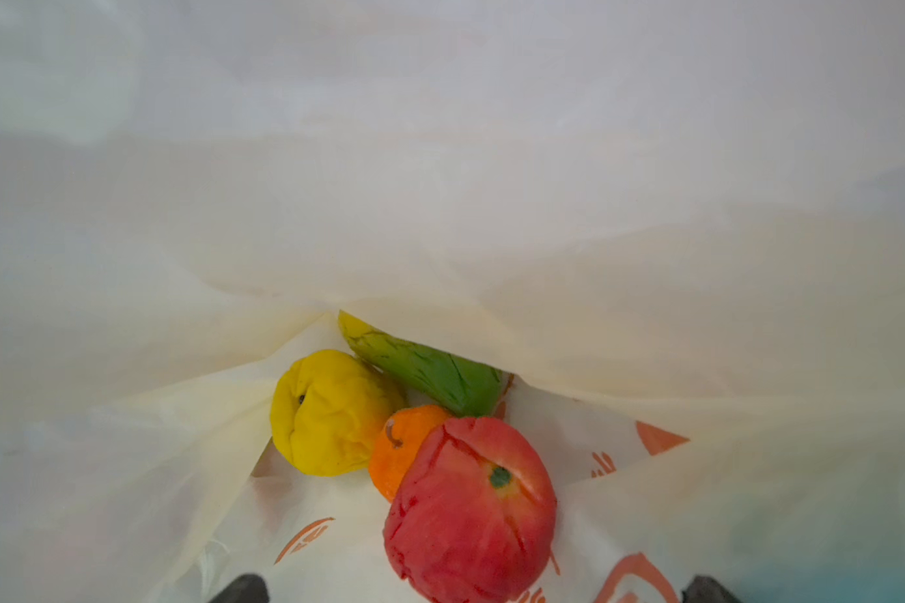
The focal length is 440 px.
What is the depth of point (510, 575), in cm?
15.3
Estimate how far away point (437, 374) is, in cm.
22.6
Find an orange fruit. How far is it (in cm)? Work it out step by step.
Pixel: (405, 430)
Endpoints: (373, 482), (429, 405)
Apparent span = sqrt((429 - 373)^2 + (482 - 405)^2) = 95 px
Physical span: about 4.8 cm
Distance = focal length * physical span / apparent span = 440 * 4.8 / 95 = 22.2 cm
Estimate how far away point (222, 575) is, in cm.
21.9
